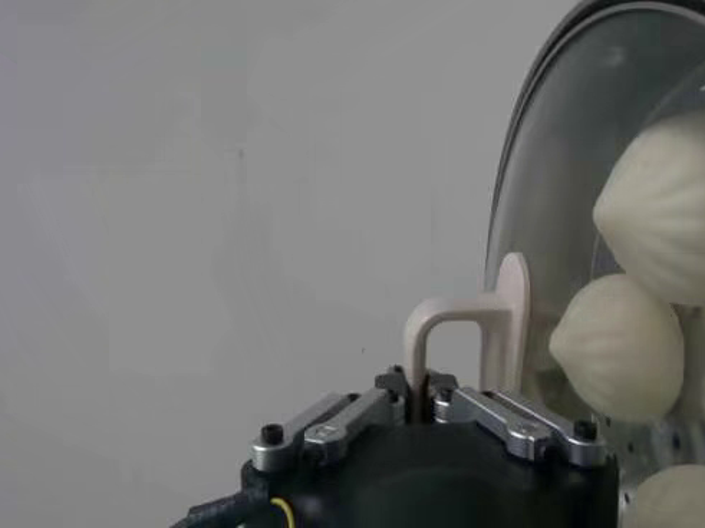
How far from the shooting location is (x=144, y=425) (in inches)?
22.11

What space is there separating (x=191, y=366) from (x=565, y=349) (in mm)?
438

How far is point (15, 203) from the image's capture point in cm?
53.9

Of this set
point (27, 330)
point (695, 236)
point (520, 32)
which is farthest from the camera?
point (27, 330)

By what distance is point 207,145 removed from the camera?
20.98 inches

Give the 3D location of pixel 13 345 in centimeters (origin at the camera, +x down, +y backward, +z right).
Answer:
(9.1, -55.4, -37.8)

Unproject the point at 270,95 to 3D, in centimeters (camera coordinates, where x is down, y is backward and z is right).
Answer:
(-18.5, -52.7, -8.8)

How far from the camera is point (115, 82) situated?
0.527 meters

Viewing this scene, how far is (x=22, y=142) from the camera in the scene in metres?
0.534

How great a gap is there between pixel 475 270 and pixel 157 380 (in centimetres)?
38.6

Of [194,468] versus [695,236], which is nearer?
[695,236]

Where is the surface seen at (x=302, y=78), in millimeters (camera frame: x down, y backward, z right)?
(-203, -523, -54)

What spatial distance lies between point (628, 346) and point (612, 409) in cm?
3.7

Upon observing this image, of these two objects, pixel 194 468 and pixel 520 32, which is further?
pixel 194 468

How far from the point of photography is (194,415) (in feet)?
1.847

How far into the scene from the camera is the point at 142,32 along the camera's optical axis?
522mm

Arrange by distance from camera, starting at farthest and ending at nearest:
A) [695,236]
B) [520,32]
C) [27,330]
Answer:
[27,330] → [520,32] → [695,236]

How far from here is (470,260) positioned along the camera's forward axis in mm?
526

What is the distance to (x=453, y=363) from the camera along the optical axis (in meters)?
0.541

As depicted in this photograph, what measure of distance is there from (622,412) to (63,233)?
56.3cm

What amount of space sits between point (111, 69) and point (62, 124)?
7.9 cm

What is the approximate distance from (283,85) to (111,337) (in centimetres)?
34.3
